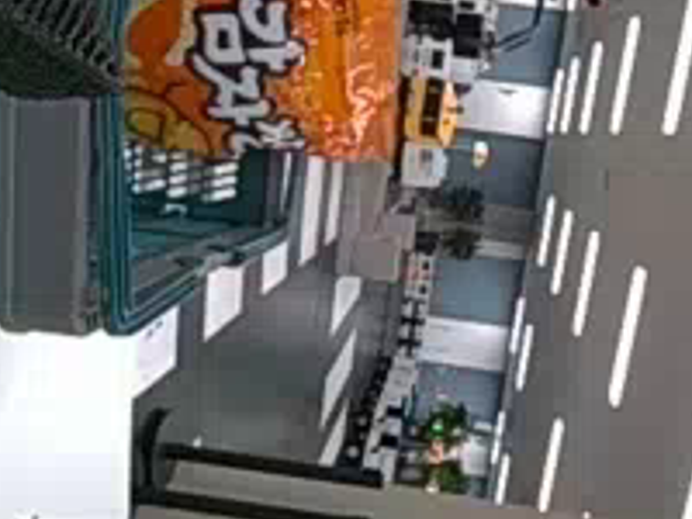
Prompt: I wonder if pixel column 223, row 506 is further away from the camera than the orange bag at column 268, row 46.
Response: yes

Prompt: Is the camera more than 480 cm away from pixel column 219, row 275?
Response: no

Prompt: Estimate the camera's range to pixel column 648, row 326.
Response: Approximately 581.9 cm.

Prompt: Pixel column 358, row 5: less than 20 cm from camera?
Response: no

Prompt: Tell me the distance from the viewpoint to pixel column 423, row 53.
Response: Close to 867.8 cm.

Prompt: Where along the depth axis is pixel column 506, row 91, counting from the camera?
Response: 1110.7 cm.

